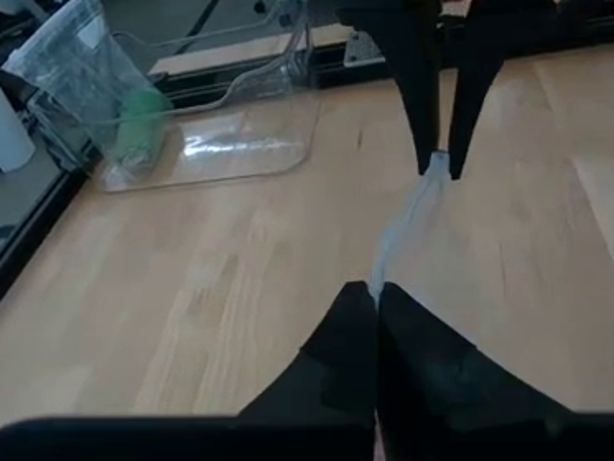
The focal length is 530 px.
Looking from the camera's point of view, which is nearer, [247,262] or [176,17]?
[247,262]

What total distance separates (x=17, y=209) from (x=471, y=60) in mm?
2290

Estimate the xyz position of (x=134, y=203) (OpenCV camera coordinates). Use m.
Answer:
(-0.167, -0.026, 0.518)

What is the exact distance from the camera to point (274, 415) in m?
0.06

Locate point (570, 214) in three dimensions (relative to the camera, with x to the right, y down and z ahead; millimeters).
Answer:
(183, -11, 364)

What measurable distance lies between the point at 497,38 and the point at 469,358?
0.15m

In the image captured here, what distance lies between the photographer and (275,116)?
56.7 centimetres

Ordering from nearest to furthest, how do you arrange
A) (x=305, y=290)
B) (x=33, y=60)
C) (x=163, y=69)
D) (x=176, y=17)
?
(x=305, y=290), (x=33, y=60), (x=163, y=69), (x=176, y=17)

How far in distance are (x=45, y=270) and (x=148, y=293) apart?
0.400ft

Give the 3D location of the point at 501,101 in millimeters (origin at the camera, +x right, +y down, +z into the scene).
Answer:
(181, -120, 486)

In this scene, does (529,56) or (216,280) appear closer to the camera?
(216,280)

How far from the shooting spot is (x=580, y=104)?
17.84 inches

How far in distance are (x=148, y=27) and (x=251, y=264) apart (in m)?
3.50

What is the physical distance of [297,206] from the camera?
45.0 centimetres

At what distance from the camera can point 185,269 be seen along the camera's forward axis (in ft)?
1.40

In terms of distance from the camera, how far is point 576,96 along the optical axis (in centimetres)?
46.3

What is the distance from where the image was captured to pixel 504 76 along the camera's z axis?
51.6 cm

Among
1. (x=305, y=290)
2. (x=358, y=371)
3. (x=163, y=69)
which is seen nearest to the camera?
(x=358, y=371)

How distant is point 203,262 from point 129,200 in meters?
0.14

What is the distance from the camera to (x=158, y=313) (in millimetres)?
397

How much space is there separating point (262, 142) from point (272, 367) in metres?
0.27

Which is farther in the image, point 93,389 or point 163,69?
point 163,69

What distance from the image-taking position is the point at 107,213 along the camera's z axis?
1.698 feet
